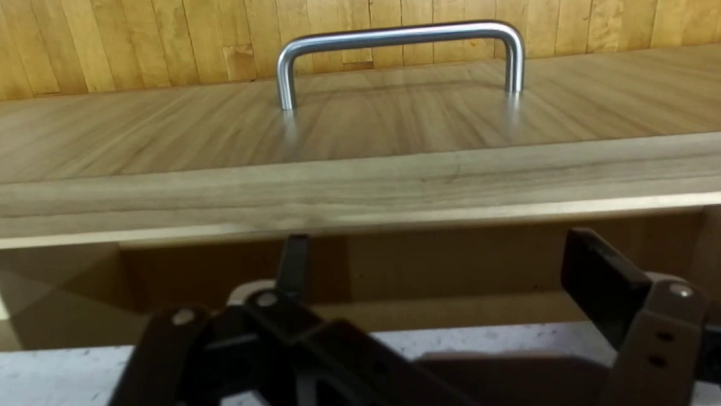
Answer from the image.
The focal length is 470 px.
range to point [597, 251]	143 mm
point [427, 307] distance from lens	298 mm
point [247, 354] z distance from camera	114 mm
relative depth point [59, 305] wrt point [372, 352]	134 mm
sensor-to-point [48, 61] distance	801 mm
depth at point [27, 67]	805 mm
